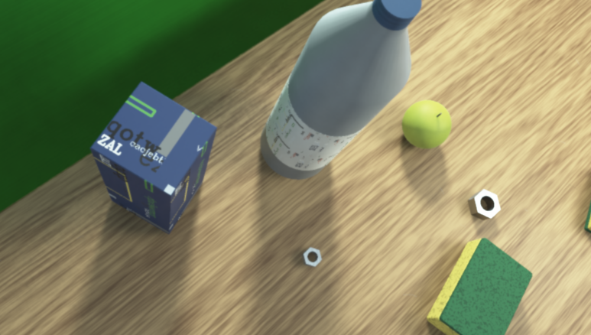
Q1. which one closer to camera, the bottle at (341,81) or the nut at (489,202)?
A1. the bottle

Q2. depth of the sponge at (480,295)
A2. 61 cm

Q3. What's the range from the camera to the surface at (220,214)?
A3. 60 cm

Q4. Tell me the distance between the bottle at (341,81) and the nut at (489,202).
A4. 36 cm

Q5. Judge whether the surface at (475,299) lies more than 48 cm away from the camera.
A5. yes

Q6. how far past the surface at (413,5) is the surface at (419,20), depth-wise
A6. 39 cm

